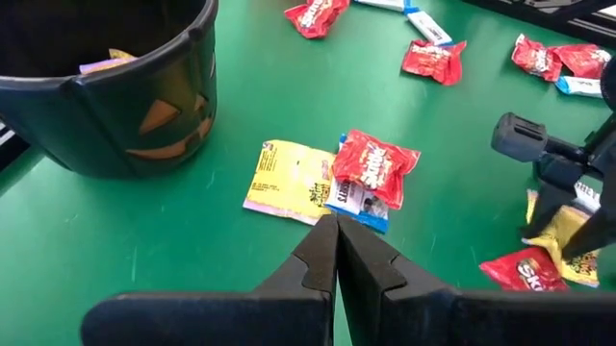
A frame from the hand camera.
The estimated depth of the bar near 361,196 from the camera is 0.28 meters.
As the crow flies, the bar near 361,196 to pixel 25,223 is 0.28 meters.
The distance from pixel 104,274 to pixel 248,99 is 0.21 meters.
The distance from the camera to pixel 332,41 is 0.41 meters.
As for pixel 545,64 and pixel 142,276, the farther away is pixel 545,64.
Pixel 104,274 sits 0.23 meters from the camera.
